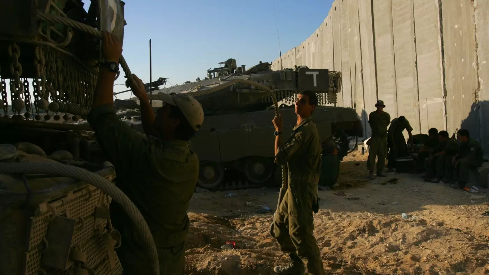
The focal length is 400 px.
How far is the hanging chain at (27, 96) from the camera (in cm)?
233.2
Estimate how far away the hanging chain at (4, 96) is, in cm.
224.2
